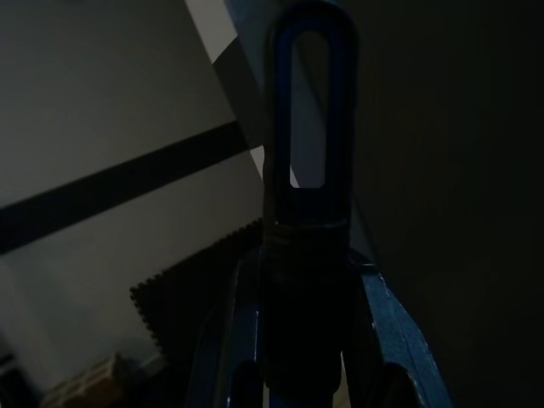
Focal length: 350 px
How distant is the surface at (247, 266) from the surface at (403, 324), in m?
Approx. 0.035 metres

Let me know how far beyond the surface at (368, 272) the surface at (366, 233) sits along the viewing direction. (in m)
Approx. 0.671 metres

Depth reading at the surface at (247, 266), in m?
Approx. 0.078 metres

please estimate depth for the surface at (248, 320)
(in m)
Approx. 0.065 metres

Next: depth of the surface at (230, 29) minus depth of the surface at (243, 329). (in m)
Approx. 0.579 metres

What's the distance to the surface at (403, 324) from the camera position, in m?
Approx. 0.068 metres

